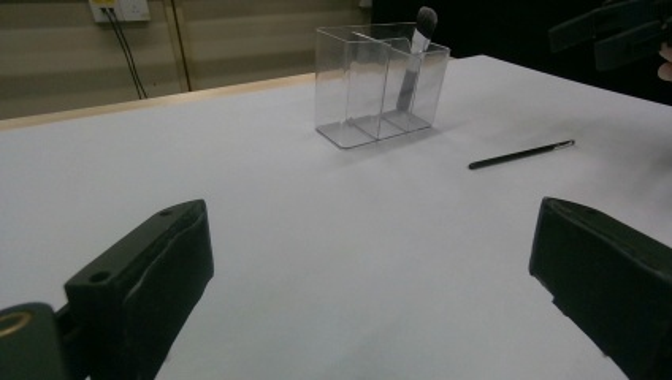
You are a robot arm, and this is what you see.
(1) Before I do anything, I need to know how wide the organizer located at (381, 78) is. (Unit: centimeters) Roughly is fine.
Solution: I'd put it at 13 cm.
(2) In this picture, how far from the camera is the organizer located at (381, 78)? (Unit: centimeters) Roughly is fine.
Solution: Roughly 31 cm.
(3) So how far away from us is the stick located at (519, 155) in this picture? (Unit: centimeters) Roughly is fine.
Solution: Around 34 cm.
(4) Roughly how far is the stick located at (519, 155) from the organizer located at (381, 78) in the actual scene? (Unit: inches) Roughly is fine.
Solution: Best guess: 6 in.
